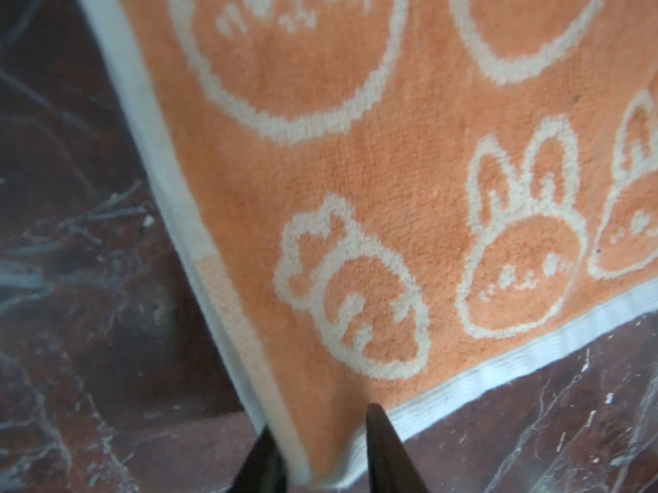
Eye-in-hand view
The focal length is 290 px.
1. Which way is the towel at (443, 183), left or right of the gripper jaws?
right
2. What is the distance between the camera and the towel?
about 3.2 in
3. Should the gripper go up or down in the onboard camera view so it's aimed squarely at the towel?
up
